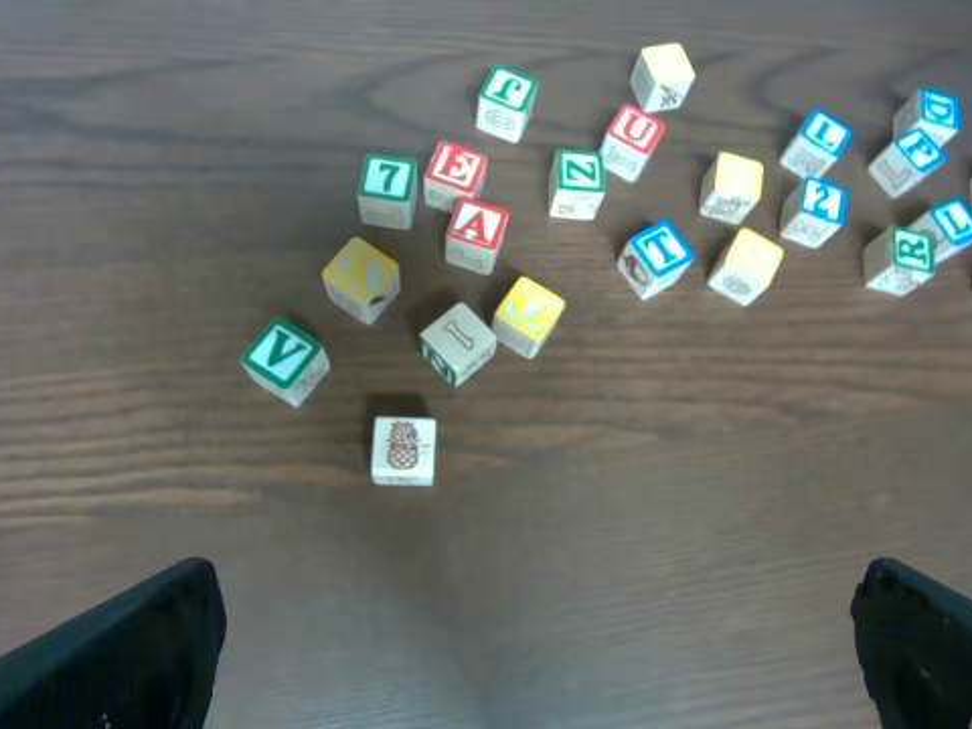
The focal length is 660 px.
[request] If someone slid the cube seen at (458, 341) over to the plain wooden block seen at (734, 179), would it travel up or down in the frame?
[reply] up
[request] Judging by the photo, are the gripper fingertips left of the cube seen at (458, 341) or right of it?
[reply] right
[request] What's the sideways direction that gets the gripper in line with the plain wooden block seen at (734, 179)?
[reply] right
